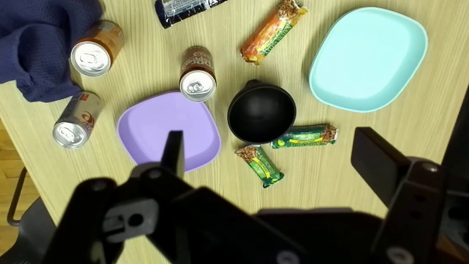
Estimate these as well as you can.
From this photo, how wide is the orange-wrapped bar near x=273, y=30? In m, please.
I'd put it at 0.041 m.
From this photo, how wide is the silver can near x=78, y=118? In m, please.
I'd put it at 0.054 m.
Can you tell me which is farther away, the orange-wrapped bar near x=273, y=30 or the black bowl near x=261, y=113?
I think the black bowl.
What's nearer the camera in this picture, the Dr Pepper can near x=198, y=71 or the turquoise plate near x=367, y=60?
It looks like the Dr Pepper can is nearer.
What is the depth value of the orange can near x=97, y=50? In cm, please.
Its depth is about 43.5 cm.
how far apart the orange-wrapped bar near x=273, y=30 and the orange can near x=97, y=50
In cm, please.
Best guess: 27.1 cm.
